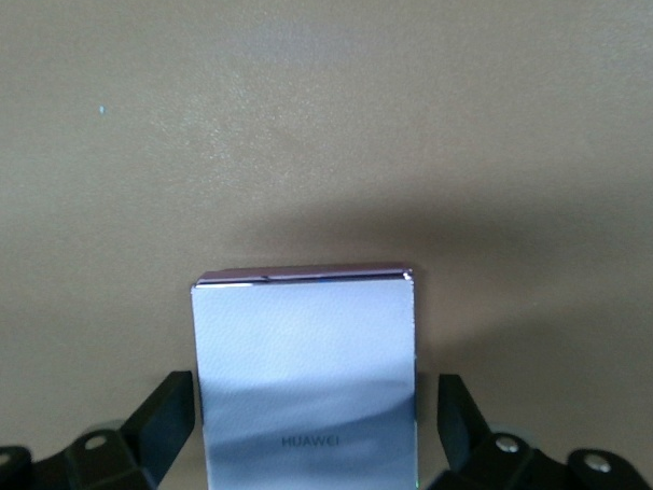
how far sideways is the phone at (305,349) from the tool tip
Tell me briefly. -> About 0.003 m left, I think.
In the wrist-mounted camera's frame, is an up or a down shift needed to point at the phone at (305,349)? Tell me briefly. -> Up in the wrist-cam view.
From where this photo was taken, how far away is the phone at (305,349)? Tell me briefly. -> About 0.138 m.
